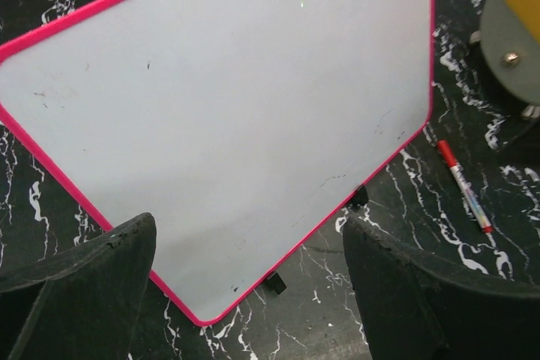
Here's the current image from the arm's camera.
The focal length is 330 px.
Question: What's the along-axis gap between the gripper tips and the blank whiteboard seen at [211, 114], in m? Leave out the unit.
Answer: 0.116

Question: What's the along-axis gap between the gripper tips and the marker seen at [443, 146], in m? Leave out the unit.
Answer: 0.261

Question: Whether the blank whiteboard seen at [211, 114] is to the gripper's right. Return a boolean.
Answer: false

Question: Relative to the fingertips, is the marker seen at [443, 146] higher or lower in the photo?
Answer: higher

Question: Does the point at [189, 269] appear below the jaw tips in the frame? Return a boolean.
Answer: true

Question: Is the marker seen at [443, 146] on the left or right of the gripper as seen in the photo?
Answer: right

